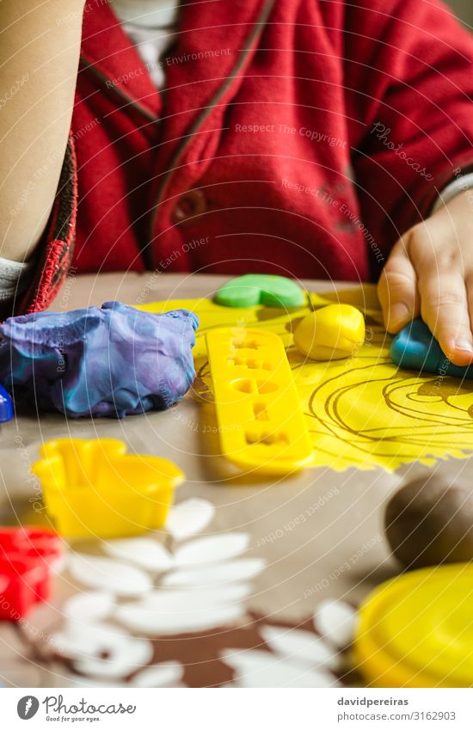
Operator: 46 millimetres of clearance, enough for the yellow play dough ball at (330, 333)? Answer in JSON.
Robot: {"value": true}
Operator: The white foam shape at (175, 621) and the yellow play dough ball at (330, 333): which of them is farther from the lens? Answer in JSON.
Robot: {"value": "yellow play dough ball"}
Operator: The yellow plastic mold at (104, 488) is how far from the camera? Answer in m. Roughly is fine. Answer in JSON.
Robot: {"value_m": 0.40}
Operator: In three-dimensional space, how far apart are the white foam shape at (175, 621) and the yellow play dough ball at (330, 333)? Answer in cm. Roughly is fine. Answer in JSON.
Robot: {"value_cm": 18}
